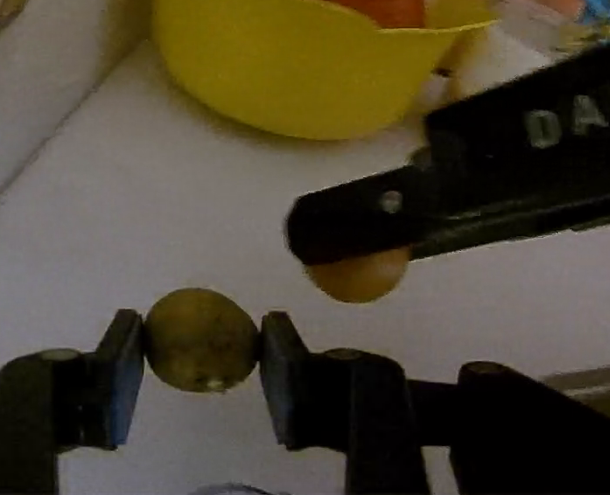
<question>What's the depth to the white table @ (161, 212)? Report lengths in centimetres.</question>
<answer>About 29.5 centimetres from the camera.</answer>
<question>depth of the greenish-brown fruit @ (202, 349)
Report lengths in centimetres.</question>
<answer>14.9 centimetres from the camera.</answer>
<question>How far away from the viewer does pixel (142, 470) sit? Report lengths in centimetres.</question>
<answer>I'd say 19.9 centimetres.</answer>
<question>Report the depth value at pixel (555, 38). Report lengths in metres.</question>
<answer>Depth: 0.350 metres.</answer>
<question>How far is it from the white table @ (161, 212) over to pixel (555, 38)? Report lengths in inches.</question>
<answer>Best guess: 9.7 inches.</answer>
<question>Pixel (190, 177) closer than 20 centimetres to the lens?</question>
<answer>Nope</answer>
